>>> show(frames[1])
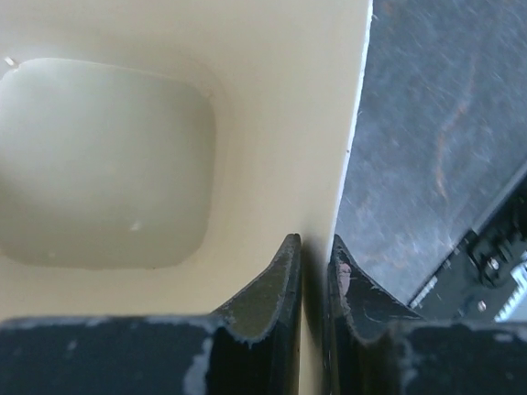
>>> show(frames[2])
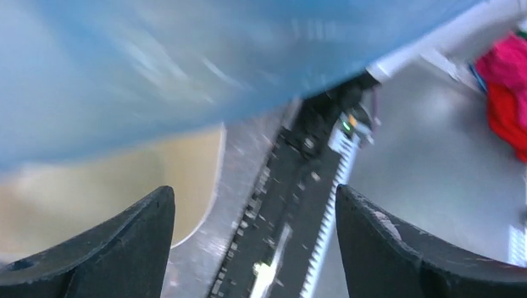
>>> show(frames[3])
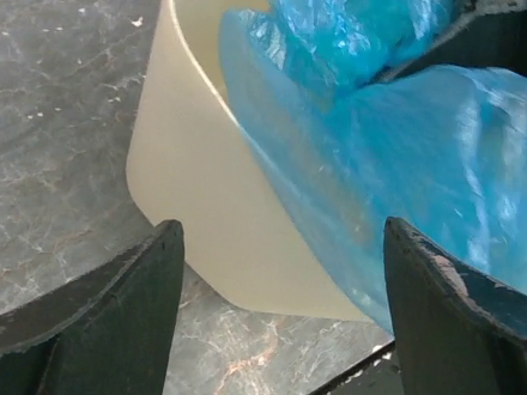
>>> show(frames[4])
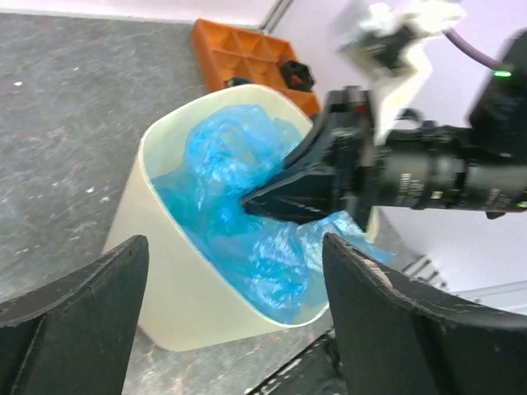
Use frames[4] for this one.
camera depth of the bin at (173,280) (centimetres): 28.7
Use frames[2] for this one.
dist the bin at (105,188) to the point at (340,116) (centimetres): 38.3
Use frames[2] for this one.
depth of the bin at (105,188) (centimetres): 46.3
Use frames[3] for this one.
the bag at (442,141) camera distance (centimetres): 17.4
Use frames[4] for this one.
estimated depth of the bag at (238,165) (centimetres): 27.3
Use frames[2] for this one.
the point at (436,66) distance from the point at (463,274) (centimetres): 81.3
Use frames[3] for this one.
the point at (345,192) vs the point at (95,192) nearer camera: point at (345,192)
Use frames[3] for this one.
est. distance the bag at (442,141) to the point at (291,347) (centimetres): 30.1
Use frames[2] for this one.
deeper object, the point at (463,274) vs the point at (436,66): point at (436,66)
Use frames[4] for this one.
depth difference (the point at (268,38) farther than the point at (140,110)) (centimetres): 25.4
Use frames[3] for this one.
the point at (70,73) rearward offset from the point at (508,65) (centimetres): 22.0
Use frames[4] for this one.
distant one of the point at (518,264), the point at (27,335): point at (518,264)
